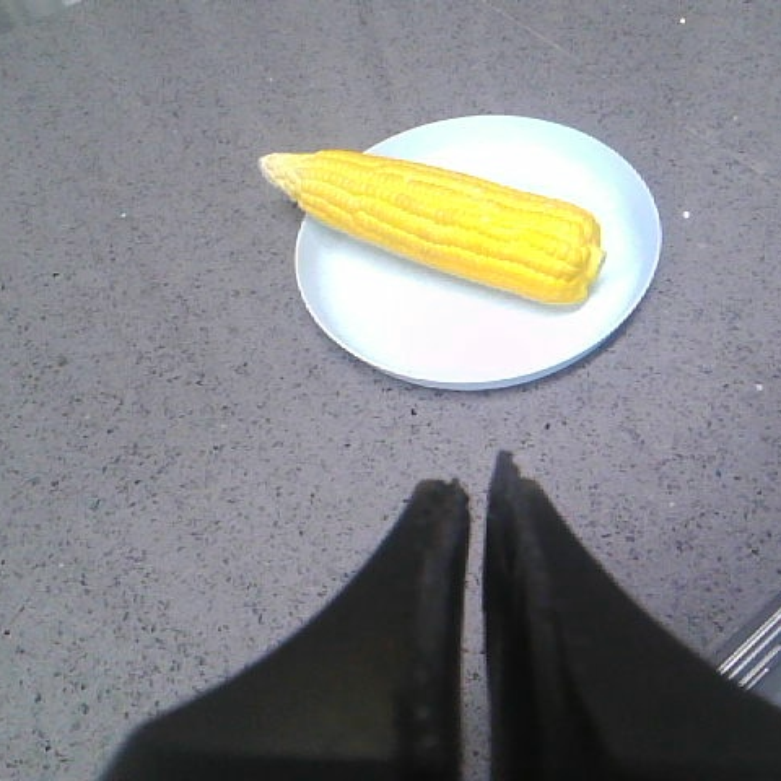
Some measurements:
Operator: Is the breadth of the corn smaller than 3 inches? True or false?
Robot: True.
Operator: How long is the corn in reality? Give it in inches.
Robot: 7.1 inches.
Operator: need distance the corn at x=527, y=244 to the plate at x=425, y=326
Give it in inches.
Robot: 2.6 inches.
